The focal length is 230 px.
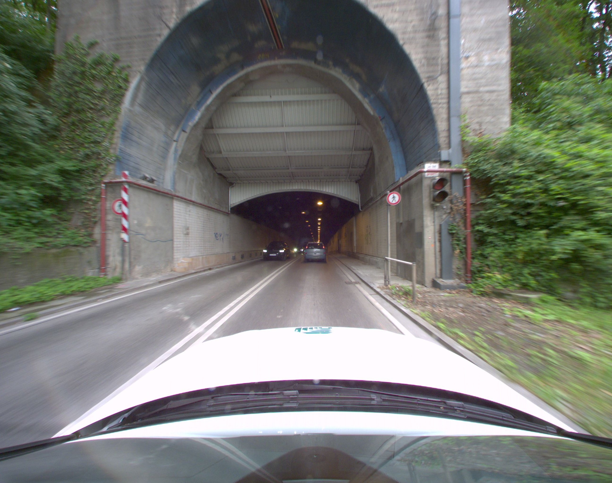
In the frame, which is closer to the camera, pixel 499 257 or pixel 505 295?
pixel 505 295

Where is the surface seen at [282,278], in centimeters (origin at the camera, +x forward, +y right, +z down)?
(972, -116, 160)

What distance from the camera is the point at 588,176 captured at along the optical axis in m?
5.11

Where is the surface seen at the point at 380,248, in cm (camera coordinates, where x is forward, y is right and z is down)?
(1230, 374, 44)

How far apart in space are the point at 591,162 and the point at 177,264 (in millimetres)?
14366

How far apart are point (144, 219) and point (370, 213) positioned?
1169 centimetres

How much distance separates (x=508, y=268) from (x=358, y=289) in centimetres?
402

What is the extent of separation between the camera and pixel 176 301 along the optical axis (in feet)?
19.0

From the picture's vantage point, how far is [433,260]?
7.11 metres

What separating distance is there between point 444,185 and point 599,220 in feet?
10.3

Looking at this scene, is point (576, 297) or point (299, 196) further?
point (299, 196)

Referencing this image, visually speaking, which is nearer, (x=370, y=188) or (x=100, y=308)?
(x=100, y=308)

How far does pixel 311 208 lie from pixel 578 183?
2096 cm

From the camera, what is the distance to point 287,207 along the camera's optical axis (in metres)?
24.7

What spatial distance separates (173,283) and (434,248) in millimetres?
8965

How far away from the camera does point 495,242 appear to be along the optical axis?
20.9 ft

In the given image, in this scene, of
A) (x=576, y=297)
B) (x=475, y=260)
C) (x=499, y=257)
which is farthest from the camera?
(x=475, y=260)

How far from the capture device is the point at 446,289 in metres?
6.50

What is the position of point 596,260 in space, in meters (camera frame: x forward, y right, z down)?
(4.55, 5.69, 0.40)

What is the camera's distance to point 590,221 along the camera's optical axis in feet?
16.6

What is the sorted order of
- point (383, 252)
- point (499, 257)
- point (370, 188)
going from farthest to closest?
point (370, 188)
point (383, 252)
point (499, 257)

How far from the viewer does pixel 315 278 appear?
9580 millimetres

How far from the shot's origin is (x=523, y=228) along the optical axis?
6.01 meters
